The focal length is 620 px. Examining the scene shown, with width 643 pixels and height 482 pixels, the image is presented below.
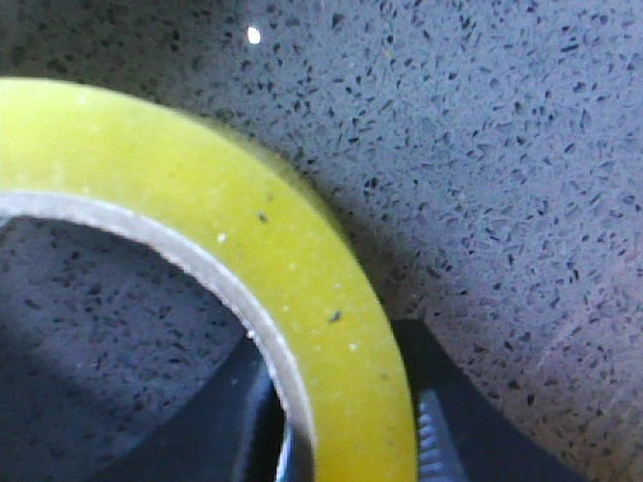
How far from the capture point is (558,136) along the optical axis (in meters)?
0.146

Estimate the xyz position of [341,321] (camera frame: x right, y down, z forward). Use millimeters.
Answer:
(3, 12, 94)

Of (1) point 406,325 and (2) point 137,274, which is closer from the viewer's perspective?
(1) point 406,325

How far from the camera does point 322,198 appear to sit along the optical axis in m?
0.143

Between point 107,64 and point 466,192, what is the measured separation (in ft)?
0.278

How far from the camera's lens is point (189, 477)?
0.225 ft

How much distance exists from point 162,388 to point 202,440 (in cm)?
7.2

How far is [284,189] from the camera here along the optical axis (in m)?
0.092

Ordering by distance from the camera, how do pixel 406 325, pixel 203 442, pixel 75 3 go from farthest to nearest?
pixel 75 3 → pixel 406 325 → pixel 203 442

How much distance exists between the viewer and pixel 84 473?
0.146 metres

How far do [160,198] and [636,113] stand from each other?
11.4 centimetres

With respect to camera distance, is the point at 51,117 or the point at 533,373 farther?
the point at 533,373

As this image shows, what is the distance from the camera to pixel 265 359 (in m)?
0.093

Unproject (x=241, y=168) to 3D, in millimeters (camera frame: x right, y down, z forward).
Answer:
(-12, -11, 91)

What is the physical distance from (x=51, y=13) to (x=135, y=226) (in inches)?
2.74

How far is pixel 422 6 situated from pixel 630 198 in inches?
2.62

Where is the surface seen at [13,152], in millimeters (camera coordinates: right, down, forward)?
(-43, -12, 88)

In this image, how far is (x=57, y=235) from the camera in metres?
0.132

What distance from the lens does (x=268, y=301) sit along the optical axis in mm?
93

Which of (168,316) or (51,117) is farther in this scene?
(168,316)

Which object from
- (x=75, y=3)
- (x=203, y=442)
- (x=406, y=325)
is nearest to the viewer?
(x=203, y=442)

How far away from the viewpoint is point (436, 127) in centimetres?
14.3
